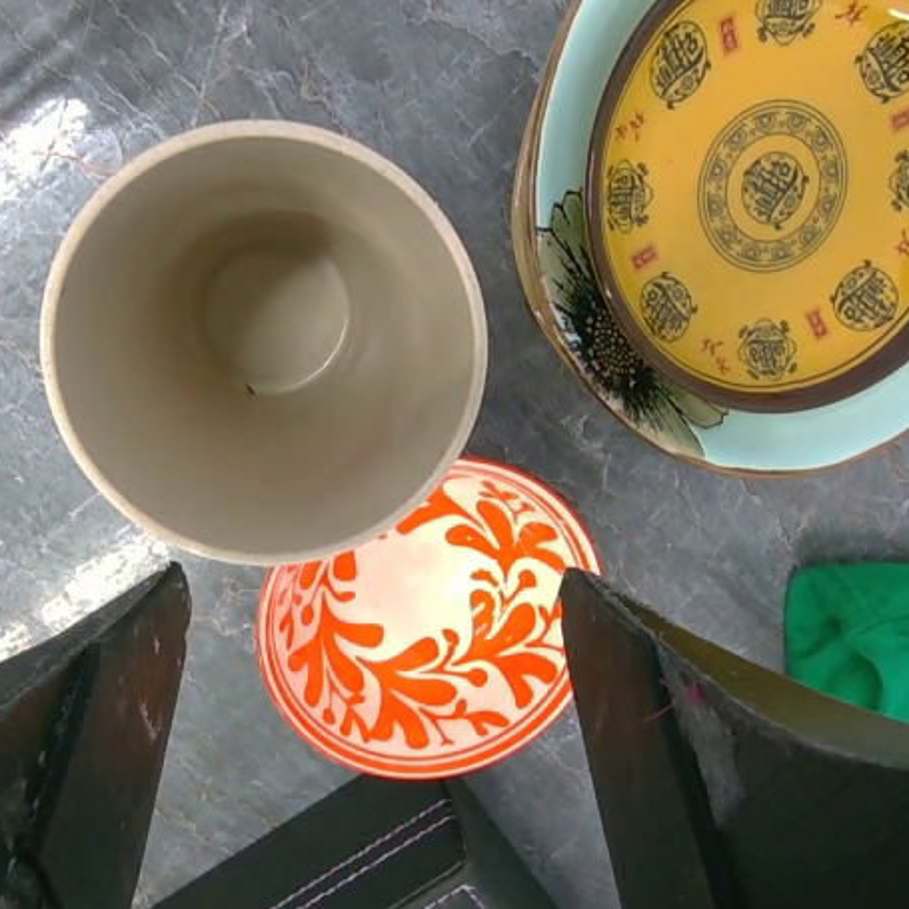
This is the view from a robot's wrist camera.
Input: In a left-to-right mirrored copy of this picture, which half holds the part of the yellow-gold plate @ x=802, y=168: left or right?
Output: Left
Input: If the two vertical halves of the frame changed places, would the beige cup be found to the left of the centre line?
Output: No
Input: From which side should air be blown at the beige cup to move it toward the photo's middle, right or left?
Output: Left
